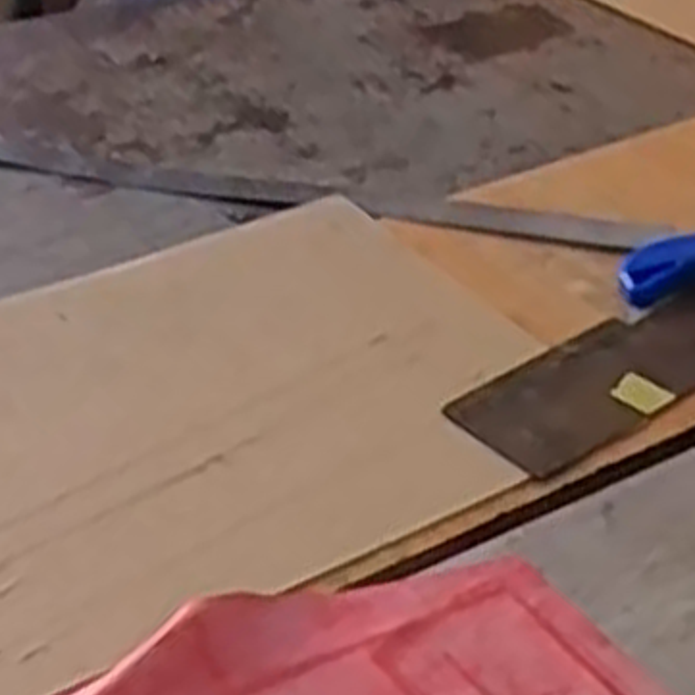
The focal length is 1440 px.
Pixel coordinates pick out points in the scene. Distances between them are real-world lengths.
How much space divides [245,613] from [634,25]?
26.00 inches

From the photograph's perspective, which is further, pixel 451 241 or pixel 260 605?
pixel 451 241

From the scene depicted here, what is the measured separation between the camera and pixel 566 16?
1057 millimetres

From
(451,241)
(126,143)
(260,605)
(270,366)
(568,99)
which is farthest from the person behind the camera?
(568,99)

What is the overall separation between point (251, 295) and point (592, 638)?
25.7 cm

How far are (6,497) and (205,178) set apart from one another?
11.66 inches

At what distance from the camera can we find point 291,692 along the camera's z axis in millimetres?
499

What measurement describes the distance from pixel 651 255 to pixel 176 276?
0.24 metres

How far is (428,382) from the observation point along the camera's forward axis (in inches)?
25.77

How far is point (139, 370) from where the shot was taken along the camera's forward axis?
0.64 meters

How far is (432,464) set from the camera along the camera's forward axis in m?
0.60

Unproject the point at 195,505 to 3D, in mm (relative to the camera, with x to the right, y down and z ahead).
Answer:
(-62, 64, 580)

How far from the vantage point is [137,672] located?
49.0 cm

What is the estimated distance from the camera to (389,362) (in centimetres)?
66.3

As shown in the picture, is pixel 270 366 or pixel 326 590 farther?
pixel 270 366

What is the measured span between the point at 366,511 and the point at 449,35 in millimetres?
532

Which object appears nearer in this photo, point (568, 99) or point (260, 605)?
point (260, 605)

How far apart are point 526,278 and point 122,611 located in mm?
296

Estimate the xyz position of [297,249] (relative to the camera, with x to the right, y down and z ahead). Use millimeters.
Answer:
(-26, -50, 743)

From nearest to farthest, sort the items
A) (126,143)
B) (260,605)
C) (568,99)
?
(260,605) → (126,143) → (568,99)

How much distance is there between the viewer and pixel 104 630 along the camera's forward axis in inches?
20.41

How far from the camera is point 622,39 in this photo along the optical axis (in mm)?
1027

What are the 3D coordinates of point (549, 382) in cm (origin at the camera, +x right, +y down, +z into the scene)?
(9.2, 1.6, 65.6)
